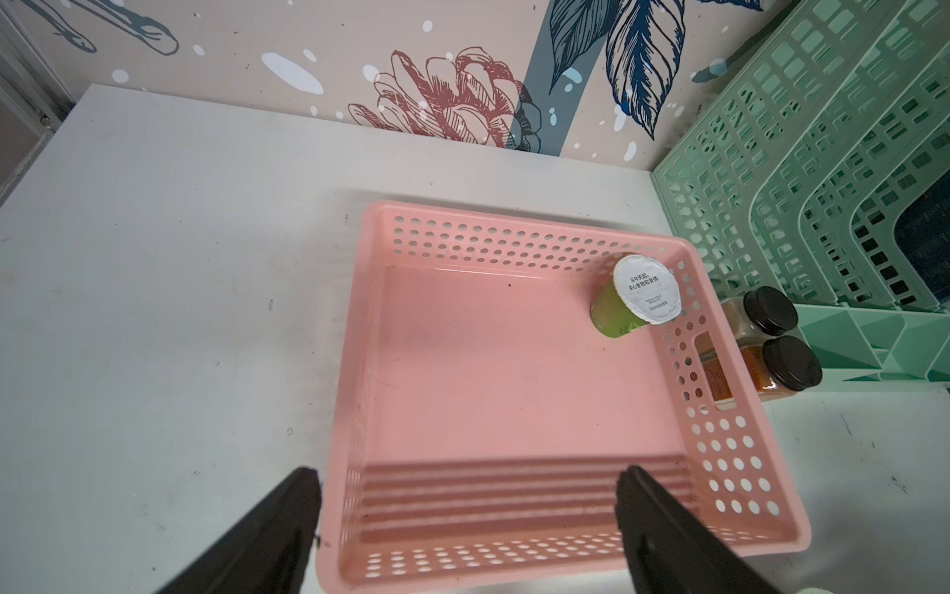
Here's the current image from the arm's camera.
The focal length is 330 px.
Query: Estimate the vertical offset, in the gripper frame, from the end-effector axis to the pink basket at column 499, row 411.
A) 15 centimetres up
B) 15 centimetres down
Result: B
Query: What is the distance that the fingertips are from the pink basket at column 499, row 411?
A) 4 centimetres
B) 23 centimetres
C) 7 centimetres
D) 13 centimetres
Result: B
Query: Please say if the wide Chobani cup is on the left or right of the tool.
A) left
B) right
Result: B
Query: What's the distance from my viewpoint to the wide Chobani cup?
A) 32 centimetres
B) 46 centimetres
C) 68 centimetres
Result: A
